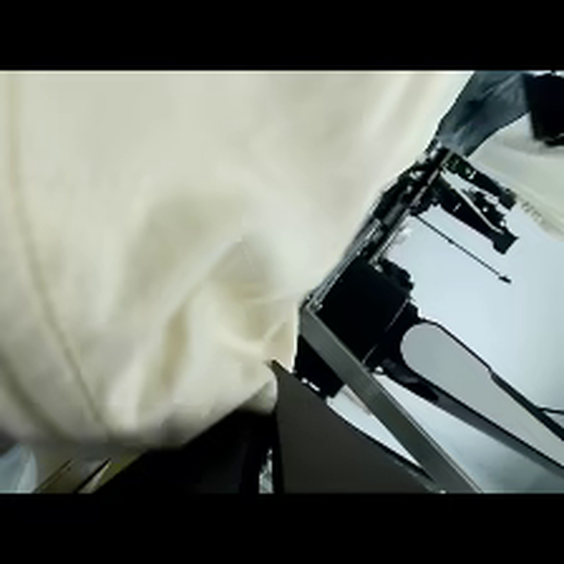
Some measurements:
Where along the depth axis is the point at [479, 394], counting from the camera?
605 mm

From where the camera is, is the point at [391, 305] the more distant one compared to the point at [431, 441]? Yes or no?
Yes

Estimate how far from the lens the point at [434, 456] is.
415 mm

camera to the point at [331, 356] distance pls
456 mm

Estimate depth: the point at [519, 429].
590 mm

Estimate the camera's range to the point at [361, 273].
634 mm

